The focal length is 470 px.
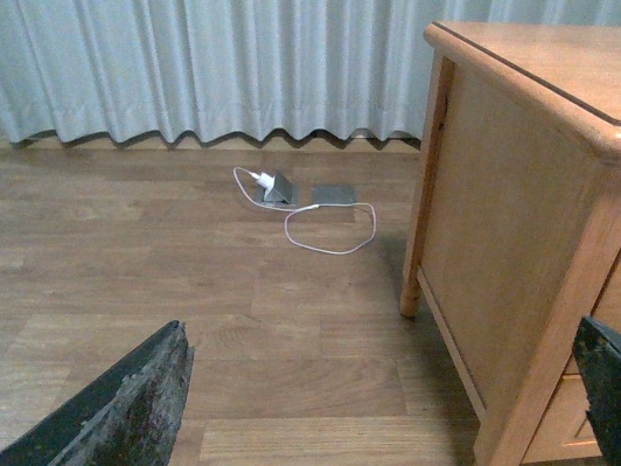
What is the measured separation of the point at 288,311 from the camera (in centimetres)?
94.6

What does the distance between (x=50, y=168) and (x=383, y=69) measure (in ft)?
3.792

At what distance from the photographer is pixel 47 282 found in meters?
1.036

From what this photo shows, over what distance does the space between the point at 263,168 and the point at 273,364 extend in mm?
865

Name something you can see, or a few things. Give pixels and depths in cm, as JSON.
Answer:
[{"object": "orange-brown nightstand", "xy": [518, 217], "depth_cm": 44.4}]

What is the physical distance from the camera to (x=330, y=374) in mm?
806

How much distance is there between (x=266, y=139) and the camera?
1.756m

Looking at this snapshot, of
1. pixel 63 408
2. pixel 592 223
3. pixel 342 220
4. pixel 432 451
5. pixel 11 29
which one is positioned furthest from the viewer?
pixel 11 29

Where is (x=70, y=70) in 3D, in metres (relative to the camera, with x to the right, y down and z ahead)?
(-0.785, -0.531, 1.569)

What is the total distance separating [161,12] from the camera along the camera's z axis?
147.6 cm

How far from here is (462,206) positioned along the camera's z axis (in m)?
0.609

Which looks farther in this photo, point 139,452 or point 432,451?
point 432,451

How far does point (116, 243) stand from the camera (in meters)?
1.167

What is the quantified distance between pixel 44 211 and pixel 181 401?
1394mm

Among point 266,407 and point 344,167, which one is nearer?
point 266,407

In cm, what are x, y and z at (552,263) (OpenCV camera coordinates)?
(20.5, 2.6, 38.3)

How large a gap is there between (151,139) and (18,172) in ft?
1.423

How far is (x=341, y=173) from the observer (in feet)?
5.079
